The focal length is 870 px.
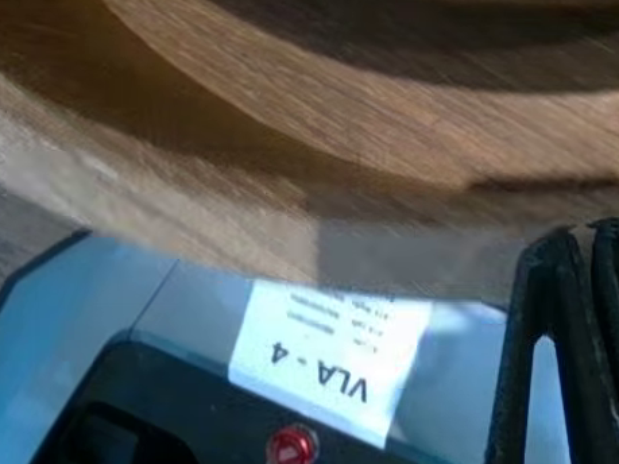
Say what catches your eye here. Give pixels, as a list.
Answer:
- drawer [20,155]

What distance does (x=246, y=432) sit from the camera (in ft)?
1.705

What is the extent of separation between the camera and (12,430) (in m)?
0.586

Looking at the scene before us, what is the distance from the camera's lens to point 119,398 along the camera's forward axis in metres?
0.556

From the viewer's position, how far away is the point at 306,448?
1.638 ft

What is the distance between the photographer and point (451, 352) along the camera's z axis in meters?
0.471

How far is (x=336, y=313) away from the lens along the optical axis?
0.495 m

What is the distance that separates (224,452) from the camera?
52.6 cm

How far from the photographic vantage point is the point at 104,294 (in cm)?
55.5
